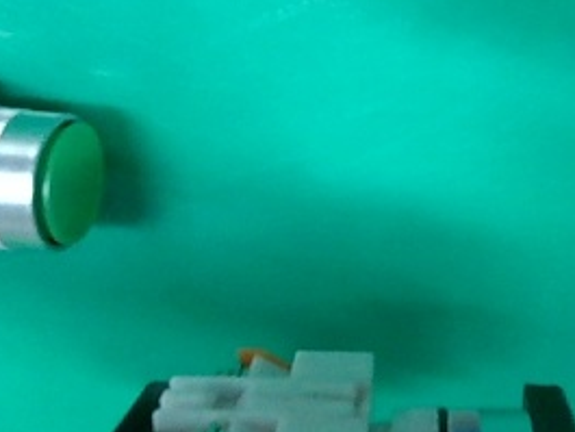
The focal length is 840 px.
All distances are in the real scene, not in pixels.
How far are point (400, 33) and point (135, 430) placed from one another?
0.084 meters

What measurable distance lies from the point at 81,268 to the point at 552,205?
0.104 metres

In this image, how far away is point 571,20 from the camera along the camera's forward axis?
0.149 metres

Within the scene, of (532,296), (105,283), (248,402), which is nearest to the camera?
(248,402)

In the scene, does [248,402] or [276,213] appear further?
[276,213]

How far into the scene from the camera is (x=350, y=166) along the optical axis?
172mm

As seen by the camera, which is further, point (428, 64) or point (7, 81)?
point (7, 81)

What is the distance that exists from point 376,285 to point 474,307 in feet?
0.070

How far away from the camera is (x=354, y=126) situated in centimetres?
16.8

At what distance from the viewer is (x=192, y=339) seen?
0.198 metres

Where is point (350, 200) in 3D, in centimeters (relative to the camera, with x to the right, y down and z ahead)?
(1.3, -0.3, 17.5)

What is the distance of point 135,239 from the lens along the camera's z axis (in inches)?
7.51

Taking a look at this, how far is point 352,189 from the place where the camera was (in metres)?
0.174

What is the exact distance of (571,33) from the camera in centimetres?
15.0

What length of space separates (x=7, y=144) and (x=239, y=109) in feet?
0.143

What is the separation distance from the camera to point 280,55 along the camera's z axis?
165 mm

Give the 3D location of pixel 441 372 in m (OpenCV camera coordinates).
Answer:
(0.034, 0.034, 0.187)

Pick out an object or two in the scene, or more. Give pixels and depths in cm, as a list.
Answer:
- green button (7, 179): 16.3 cm
